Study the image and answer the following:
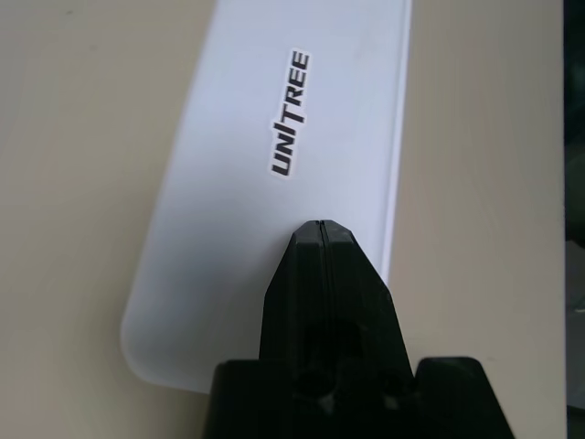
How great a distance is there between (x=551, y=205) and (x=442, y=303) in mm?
73

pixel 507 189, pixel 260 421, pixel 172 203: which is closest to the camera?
pixel 260 421

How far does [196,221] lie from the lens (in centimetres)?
12.8

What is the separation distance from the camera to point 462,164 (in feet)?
0.56

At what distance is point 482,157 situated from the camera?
0.562ft

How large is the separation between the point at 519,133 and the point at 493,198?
4.0cm

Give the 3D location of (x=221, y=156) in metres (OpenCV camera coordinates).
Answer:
(-0.027, -0.024, 0.137)

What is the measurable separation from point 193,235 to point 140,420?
6.9 centimetres

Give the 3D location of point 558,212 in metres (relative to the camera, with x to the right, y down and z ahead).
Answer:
(0.122, -0.004, 0.166)

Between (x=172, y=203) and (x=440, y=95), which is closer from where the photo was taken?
(x=172, y=203)

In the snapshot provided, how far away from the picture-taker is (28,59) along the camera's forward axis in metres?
0.14

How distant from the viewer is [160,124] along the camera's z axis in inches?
5.39

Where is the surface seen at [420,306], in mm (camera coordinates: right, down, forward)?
(52, 36, 149)

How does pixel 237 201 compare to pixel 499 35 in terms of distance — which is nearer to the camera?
pixel 237 201

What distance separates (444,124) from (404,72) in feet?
0.11

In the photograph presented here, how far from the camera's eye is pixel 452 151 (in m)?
0.17

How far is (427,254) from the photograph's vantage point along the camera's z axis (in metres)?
0.15

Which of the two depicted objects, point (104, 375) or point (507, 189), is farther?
point (507, 189)

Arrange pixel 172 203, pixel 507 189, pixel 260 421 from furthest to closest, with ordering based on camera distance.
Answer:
pixel 507 189, pixel 172 203, pixel 260 421

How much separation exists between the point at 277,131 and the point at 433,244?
83 millimetres

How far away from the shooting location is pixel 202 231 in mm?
128

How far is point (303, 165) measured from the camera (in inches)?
5.68

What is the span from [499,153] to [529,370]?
0.10 meters
